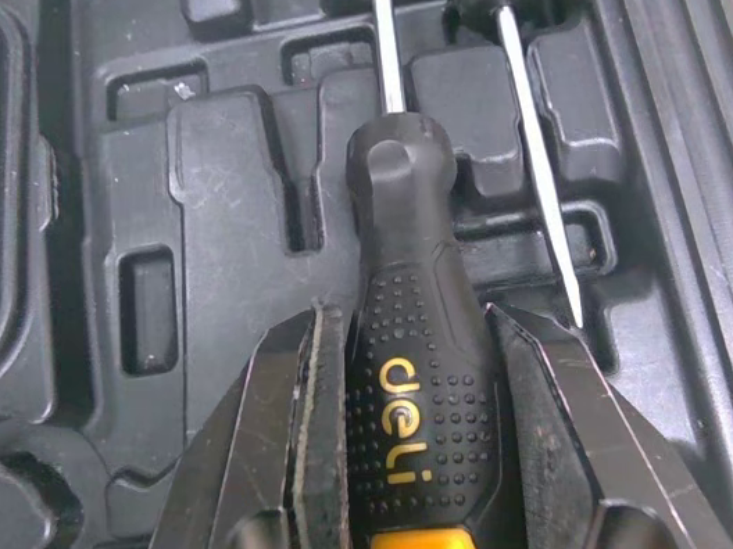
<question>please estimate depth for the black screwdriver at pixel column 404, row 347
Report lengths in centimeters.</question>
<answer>8.0 cm</answer>
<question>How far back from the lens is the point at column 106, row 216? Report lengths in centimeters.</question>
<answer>13.5 cm</answer>
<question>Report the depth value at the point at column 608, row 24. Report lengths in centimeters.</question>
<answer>11.3 cm</answer>
